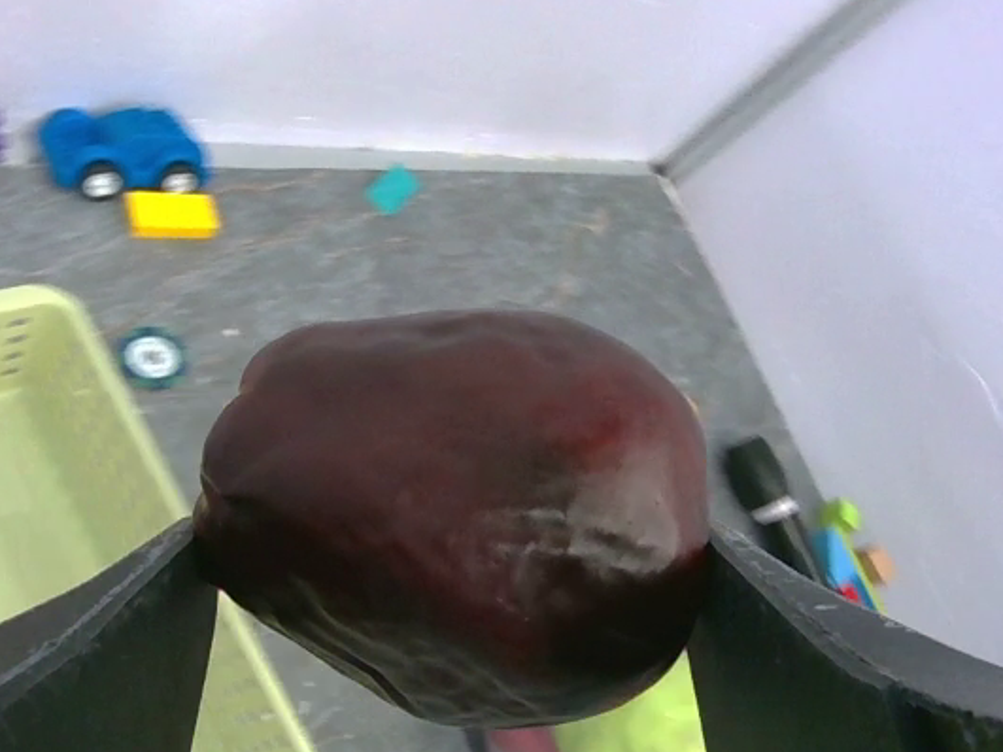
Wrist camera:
1. Is the wrinkled red fruit at <452, 509> small enough across to fit a 6 inches opening? Answer yes or no.
Yes
2. depth of the wrinkled red fruit at <452, 509>
I need it in inches. Roughly is fine. Digits only.
4
